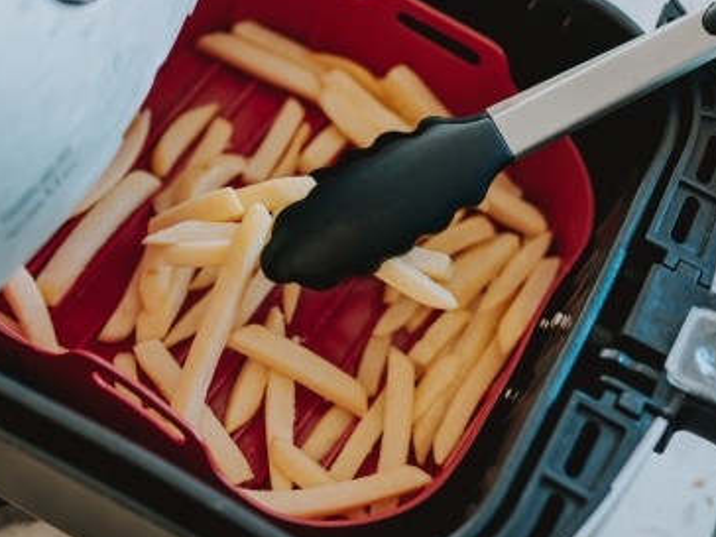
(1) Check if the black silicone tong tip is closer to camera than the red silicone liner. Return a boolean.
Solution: True
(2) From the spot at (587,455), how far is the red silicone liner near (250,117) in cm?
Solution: 21.9 centimetres
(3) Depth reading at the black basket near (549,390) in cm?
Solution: 57.4 centimetres
